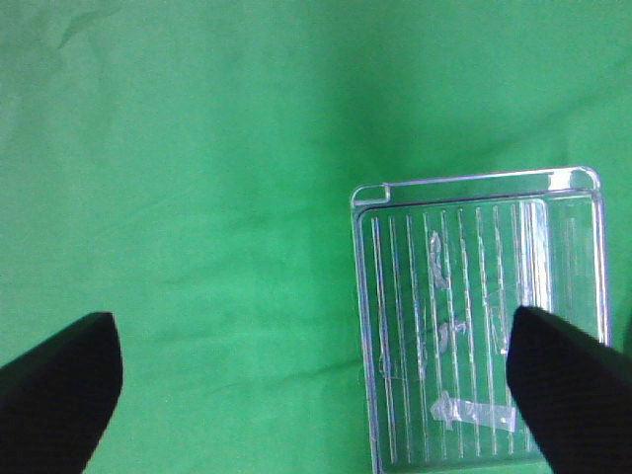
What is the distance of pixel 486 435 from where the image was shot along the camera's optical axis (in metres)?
0.327

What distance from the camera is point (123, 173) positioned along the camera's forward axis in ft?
1.034

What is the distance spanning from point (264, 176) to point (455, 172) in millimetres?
124

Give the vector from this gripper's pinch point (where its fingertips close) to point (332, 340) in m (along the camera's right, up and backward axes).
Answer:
(0.012, -0.051, -0.203)

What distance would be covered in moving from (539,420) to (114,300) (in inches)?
10.96

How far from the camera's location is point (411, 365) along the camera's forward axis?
32.4 centimetres

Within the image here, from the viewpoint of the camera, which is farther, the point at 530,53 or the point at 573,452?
the point at 530,53

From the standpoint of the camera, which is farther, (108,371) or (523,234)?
(523,234)

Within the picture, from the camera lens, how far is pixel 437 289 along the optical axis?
32.2cm

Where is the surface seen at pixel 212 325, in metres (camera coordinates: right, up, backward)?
(-0.067, -0.072, -0.322)

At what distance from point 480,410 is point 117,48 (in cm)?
33.1

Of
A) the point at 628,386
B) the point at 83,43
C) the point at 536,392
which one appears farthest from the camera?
the point at 83,43

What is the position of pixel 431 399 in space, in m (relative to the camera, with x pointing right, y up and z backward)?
(0.078, -0.122, -0.325)

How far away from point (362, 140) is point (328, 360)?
147 millimetres

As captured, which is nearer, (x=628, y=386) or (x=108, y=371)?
(x=628, y=386)

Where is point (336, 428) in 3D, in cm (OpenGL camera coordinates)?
(1.5, -14.2, -32.7)

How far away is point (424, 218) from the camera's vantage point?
318 mm

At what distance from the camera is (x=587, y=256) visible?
0.319 metres

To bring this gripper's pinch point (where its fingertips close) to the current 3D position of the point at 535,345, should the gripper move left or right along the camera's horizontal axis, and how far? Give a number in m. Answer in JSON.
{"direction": "right", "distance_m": 0.049}

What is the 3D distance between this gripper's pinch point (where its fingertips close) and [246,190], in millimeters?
206

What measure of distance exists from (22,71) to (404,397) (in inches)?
12.73

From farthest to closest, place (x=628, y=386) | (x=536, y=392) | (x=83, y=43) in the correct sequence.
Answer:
1. (x=83, y=43)
2. (x=536, y=392)
3. (x=628, y=386)

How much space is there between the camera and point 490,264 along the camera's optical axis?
321 mm

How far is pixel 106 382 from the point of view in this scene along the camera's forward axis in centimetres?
11.2

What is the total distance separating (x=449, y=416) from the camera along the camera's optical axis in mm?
326

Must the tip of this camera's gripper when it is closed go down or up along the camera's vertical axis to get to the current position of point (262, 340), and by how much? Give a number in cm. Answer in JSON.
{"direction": "down", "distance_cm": 5.1}

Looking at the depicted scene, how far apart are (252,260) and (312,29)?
0.153 meters
